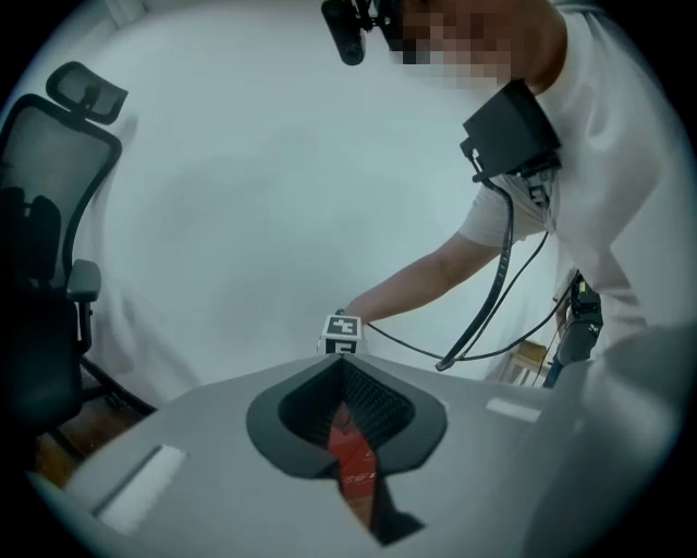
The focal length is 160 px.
sensor-to-point 205,329 distance: 13.0 in.
depth at point 468,372: 24.2 in.
closest to lens, point 441,277 or point 388,351: Point 441,277.
